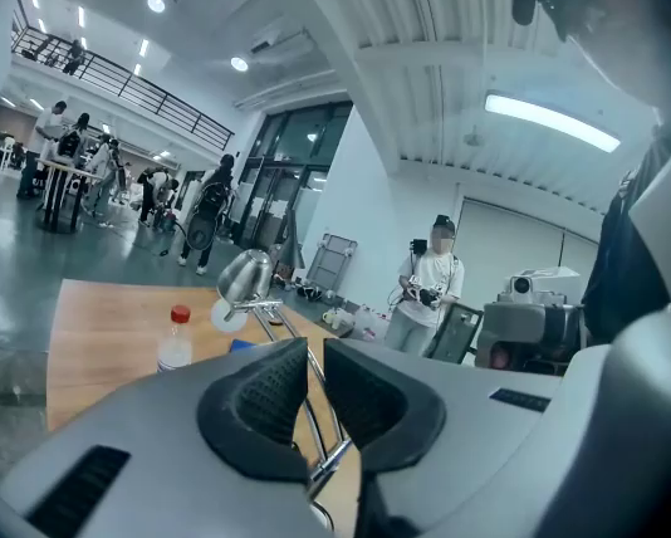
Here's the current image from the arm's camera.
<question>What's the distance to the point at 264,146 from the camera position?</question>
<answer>4.86 m</answer>
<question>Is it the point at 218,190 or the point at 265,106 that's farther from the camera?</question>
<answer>the point at 265,106</answer>
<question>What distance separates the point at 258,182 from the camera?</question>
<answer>4.73 m</answer>
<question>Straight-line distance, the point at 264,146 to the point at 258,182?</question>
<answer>1.35 m</answer>
